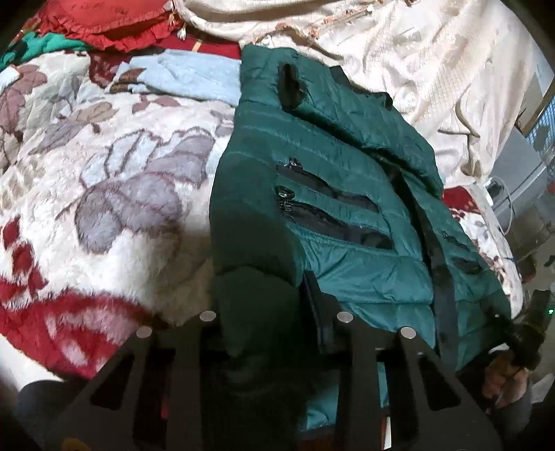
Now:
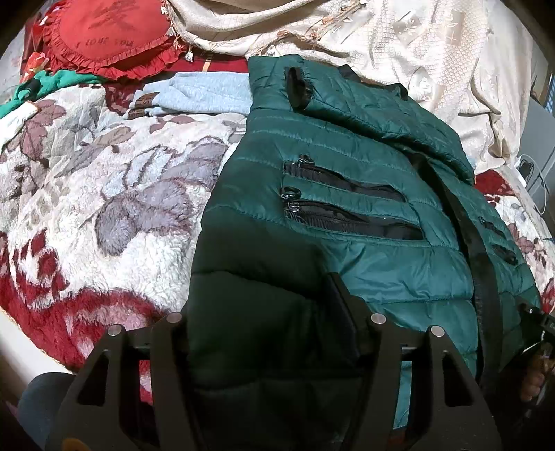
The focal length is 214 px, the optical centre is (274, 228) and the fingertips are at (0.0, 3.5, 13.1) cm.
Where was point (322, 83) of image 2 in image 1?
[315, 86]
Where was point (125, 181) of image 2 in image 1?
[107, 168]
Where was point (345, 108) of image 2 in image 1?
[333, 114]
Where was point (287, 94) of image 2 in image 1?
[278, 90]
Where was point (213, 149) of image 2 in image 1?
[202, 142]
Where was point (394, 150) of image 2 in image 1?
[373, 160]
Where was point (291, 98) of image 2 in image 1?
[282, 95]
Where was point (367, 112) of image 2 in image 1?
[353, 120]
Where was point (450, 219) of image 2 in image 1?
[417, 232]
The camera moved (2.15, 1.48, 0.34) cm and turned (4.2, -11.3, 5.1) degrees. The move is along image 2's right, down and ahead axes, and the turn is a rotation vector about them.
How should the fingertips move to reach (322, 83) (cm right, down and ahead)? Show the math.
Same point in image 1: (315, 86)
Lens distortion: too large to triangulate
Depth by eye ≈ 23.7 cm
Right of the camera ≈ 6.4 cm
Down from the camera ≈ -19.5 cm
From the fingertips = (right, down, depth) - fingertips = (6.4, -19.5, 23.7) - (0.0, 3.5, 13.1) = (6.4, -23.0, 10.6) cm
Between the fingers? no
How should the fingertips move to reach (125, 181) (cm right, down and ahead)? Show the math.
Same point in image 1: (107, 168)
Lens distortion: too large to triangulate
Depth by eye ≈ 15.6 cm
Right of the camera ≈ -13.5 cm
Down from the camera ≈ -4.2 cm
From the fingertips = (right, down, depth) - fingertips = (-13.5, -4.2, 15.6) - (0.0, 3.5, 13.1) = (-13.5, -7.7, 2.5) cm
Between the fingers? no
